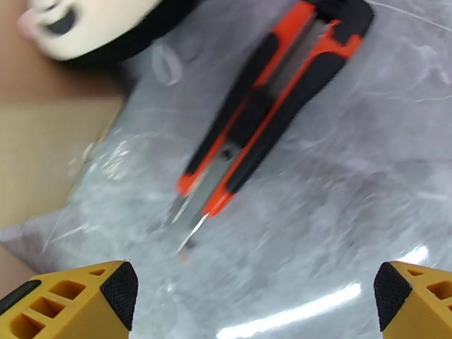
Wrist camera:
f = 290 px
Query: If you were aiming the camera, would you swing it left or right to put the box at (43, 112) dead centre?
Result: left
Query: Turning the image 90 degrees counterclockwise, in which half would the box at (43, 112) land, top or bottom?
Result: bottom
